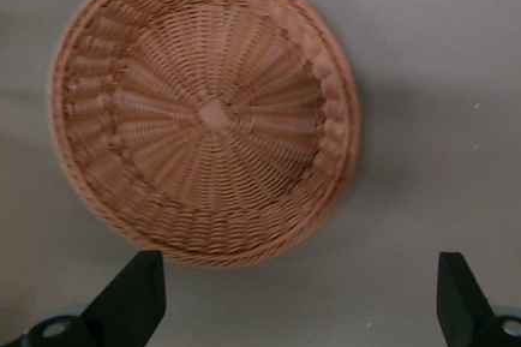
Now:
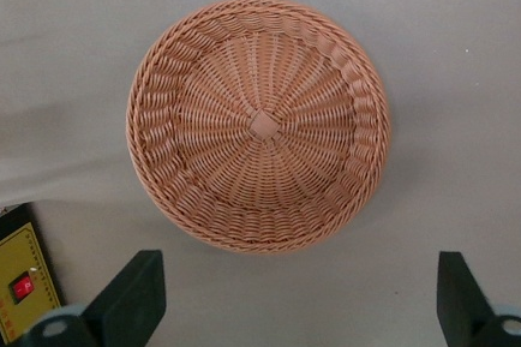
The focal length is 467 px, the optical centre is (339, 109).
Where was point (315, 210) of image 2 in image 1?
[242, 228]
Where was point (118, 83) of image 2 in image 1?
[66, 12]
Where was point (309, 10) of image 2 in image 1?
[301, 0]
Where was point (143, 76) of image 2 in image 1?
[85, 15]
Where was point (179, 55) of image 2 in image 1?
[137, 4]
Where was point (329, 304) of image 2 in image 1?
[232, 328]
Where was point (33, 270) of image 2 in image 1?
out of view
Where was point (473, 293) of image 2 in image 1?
on the gripper
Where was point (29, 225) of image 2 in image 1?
out of view
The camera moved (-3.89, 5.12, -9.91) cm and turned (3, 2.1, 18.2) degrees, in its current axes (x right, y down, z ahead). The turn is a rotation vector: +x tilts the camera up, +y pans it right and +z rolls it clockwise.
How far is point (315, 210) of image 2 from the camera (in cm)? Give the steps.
Same point in image 1: (242, 228)
Lens distortion: small
Corrected for the turn = (242, 228) rotated by (-3, -2.1, -18.2) degrees = (270, 283)
Shift in y = 283 − 210 = 73 px
Pixels from centre = 283 − 109 = 174 px
Depth = (focal length × move down − pixels from centre × move ahead) ÷ shift = (467 × 5.12 − 174 × (-9.91)) ÷ 73 = (2391.04 − (-1724.34)) ÷ 73 = 4115.38 ÷ 73 = 56.4 cm
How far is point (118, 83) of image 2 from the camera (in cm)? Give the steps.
Same point in image 1: (66, 12)
Lens distortion: small
Corrected for the turn = (66, 12) rotated by (-3, -2.1, -18.2) degrees = (31, 129)
Shift in x = 31 − 118 = -87 px
Pixels from centre = 31 − 339 = -308 px
Depth = (focal length × move right − pixels from centre × move ahead) ÷ shift = (467 × (-3.89) − (-308) × (-9.91)) ÷ (-87) = (-1816.63 − 3052.28) ÷ (-87) = -4868.91 ÷ (-87) = 56.0 cm
